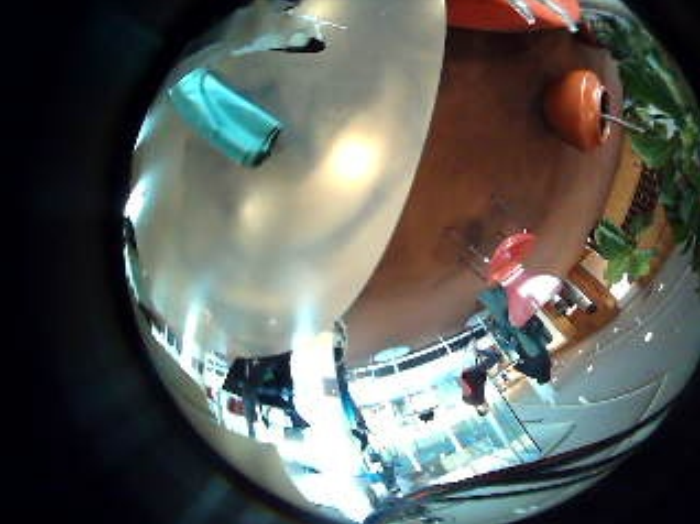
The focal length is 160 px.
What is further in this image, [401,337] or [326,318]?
[401,337]

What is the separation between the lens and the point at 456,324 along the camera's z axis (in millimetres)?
2318

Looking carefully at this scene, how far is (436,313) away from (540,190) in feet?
6.19

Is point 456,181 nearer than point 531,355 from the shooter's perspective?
Yes

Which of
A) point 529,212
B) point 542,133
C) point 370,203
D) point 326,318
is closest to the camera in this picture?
point 370,203

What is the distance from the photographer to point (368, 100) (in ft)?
0.28

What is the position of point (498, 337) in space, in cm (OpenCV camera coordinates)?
(208.9, 133.7, 177.0)

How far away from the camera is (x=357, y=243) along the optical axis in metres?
0.17

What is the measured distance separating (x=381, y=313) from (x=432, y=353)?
1.94 metres

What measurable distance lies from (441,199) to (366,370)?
124.18 inches

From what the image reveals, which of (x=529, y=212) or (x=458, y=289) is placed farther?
(x=458, y=289)

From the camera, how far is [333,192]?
5.29 inches

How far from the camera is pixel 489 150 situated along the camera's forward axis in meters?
0.61

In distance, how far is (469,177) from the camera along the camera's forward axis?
0.76m

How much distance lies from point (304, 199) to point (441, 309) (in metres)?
2.14

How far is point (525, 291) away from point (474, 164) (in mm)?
943

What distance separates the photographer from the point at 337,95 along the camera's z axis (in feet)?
0.28

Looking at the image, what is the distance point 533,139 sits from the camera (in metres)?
0.46

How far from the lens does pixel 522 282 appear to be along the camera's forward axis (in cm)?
72.2

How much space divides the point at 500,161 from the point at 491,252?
37.33 inches

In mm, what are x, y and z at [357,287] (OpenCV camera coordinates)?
(9, 32, 214)

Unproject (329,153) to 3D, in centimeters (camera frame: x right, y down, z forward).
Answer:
(-2.2, -7.9, 11.3)

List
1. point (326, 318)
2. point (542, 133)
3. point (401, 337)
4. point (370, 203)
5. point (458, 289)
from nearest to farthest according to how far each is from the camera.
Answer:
point (370, 203) < point (326, 318) < point (542, 133) < point (458, 289) < point (401, 337)
